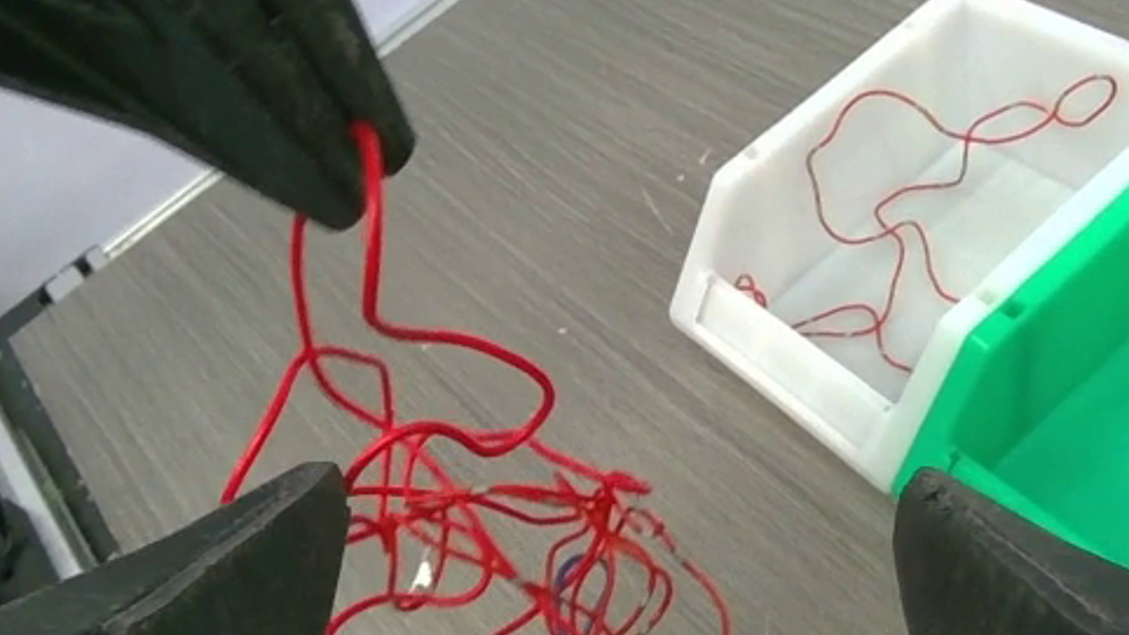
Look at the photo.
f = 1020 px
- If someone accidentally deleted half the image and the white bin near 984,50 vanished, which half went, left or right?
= right
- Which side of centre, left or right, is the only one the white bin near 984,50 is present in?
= right
